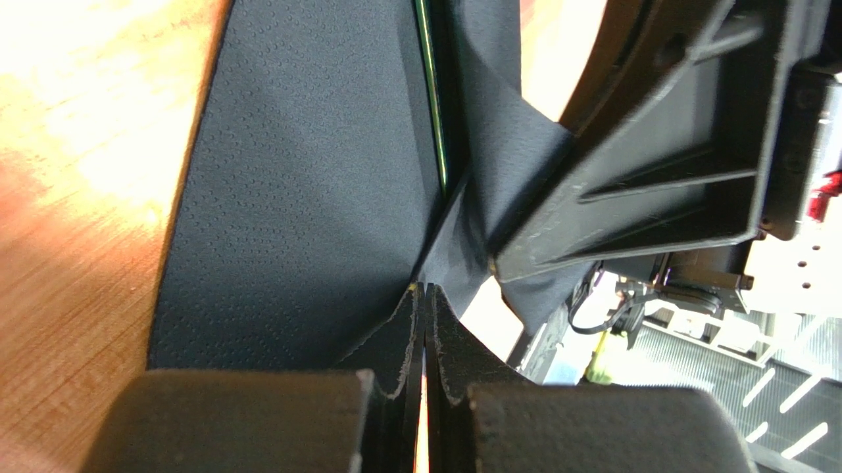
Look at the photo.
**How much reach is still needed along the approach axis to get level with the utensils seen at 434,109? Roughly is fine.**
about 28 millimetres

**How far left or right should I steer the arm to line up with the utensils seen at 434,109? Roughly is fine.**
right 3 millimetres

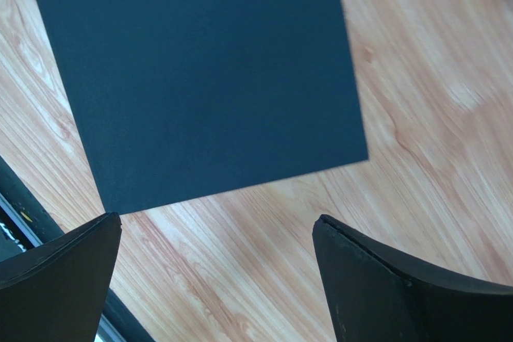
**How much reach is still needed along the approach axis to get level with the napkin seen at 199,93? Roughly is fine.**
about 115 millimetres

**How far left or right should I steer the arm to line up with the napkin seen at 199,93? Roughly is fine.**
left 11 millimetres

